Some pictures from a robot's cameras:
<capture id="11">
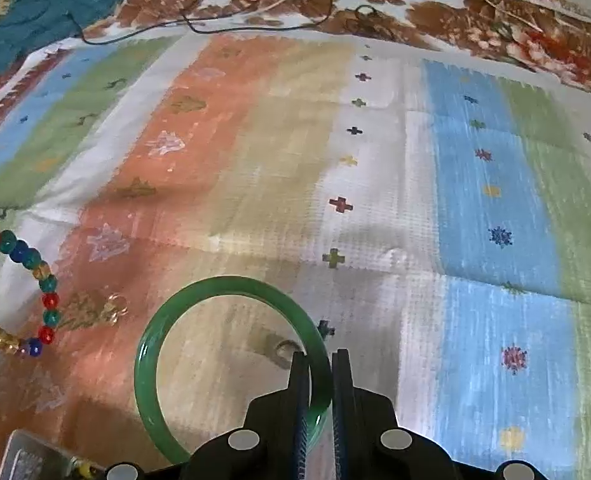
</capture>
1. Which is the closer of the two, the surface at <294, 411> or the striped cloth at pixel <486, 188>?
surface at <294, 411>
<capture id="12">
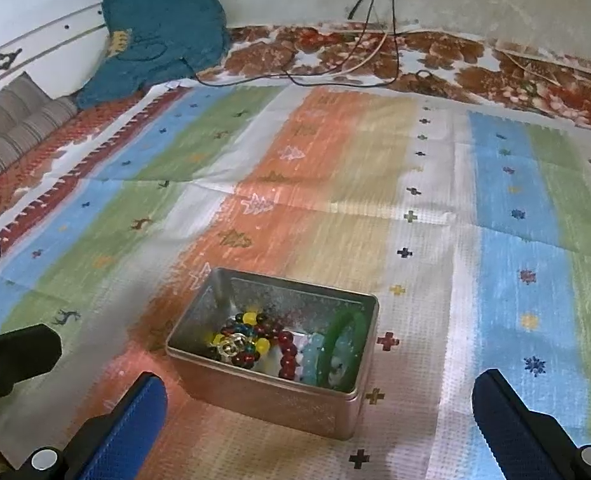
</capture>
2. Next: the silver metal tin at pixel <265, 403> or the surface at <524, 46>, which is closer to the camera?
silver metal tin at pixel <265, 403>
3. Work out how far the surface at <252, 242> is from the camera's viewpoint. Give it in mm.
439
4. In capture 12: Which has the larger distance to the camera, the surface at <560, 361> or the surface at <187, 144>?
surface at <187, 144>
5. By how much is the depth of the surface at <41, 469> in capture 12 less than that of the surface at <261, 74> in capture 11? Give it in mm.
400
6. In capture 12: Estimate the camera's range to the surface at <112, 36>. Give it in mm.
995
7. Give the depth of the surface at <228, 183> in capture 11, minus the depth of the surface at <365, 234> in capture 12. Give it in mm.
-91
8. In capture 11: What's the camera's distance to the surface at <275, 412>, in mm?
87
